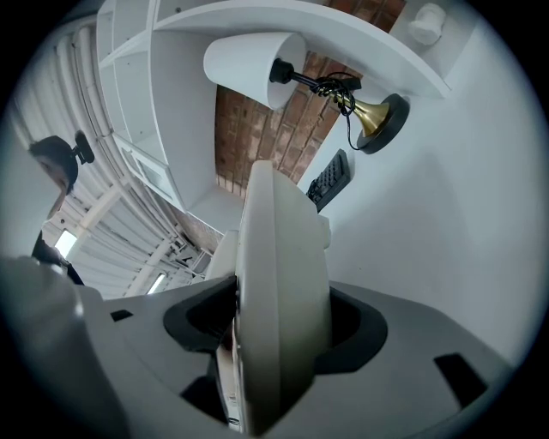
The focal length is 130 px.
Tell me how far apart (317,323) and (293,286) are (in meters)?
0.027

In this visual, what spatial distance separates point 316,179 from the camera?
1.256 ft

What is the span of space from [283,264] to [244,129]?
0.610 metres

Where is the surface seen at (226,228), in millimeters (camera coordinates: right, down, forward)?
(-244, 51, 633)

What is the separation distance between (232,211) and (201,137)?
39.4 centimetres

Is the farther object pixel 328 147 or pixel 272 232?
pixel 328 147

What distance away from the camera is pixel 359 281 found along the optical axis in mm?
130

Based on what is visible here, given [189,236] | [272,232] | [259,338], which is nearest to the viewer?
[259,338]

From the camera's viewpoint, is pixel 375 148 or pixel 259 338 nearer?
pixel 259 338

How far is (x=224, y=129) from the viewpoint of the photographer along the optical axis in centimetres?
52.7

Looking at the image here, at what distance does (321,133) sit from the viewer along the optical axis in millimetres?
396

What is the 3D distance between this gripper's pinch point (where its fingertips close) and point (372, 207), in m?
0.168

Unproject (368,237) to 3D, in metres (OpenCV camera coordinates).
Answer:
(0.122, 0.025, 0.146)

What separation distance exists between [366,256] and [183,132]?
0.585 m

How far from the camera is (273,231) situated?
8.0cm

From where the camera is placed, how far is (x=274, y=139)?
1.593 feet

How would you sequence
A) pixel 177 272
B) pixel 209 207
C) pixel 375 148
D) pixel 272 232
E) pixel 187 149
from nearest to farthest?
pixel 272 232
pixel 375 148
pixel 187 149
pixel 209 207
pixel 177 272

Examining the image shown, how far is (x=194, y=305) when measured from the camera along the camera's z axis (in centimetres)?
4.7

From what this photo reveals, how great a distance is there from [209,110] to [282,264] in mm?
593

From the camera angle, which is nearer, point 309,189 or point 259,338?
point 259,338

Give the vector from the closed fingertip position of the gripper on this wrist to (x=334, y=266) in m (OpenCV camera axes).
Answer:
(0.103, 0.024, 0.083)

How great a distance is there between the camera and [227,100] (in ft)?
1.347

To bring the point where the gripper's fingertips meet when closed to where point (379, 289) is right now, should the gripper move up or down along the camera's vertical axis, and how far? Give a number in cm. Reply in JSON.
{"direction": "down", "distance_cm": 2.0}

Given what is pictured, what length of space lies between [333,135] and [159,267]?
4552 millimetres

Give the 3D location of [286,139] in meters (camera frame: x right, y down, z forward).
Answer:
(0.047, -0.313, 0.466)

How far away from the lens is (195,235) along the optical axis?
8.406 feet

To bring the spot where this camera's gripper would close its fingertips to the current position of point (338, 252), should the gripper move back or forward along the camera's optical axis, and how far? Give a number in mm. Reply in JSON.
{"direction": "forward", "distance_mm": 88}
